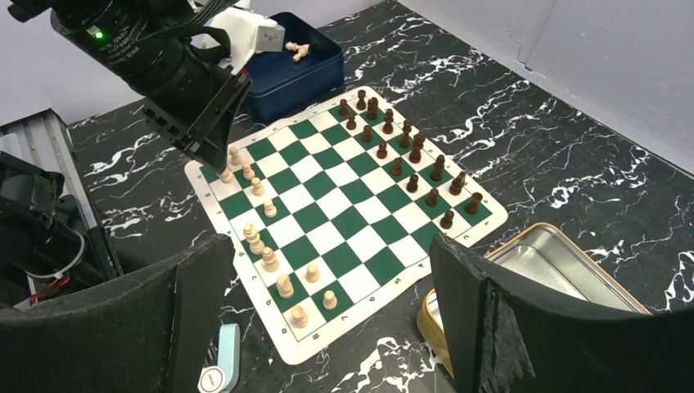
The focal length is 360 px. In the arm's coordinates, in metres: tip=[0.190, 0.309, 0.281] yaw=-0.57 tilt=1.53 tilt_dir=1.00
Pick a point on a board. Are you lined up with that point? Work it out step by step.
Board: pixel (353, 225)
Going straight down, the gripper lands at: (347, 375)
Offset right in the image ≈ 0.010 m
Offset up in the image ≈ 0.177 m
Image right, in the arm's axes = (cos(yaw), sin(yaw)) = (cos(-0.57), sin(-0.57)) = (0.842, -0.540)
Image up, in the arm's axes = (-sin(yaw), cos(yaw)) = (0.540, 0.842)
Move = offset right · image right + offset up · image up = 0.010 · (0.842, -0.540) + 0.177 · (0.540, 0.842) = (0.104, 0.144) m
Target = tip + move = (0.190, 0.309) + (0.104, 0.144) = (0.294, 0.453) m
Length of the move = √(0.104² + 0.144²) = 0.178 m
Lined up (within 0.02 m)? 0.178 ≥ 0.02, so no
